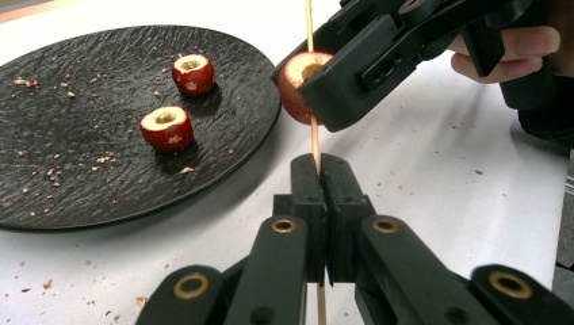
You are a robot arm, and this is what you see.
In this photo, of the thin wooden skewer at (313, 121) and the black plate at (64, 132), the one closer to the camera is the thin wooden skewer.
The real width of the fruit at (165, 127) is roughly 2.7 cm.
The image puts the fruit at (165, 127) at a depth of 16.5 cm.
